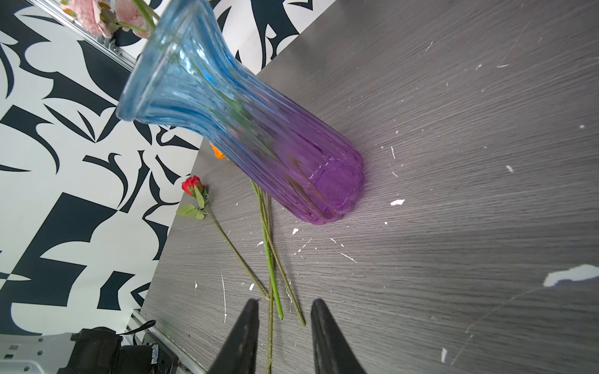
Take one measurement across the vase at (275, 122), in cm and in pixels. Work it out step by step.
True size: about 20.2 cm
Edge pixels: (144, 49), (363, 171)
Size in pixels = sqrt((363 - 144)^2 + (171 - 49)^2) = 251 px
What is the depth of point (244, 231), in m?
0.39
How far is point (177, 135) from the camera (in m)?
0.86
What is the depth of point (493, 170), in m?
0.17
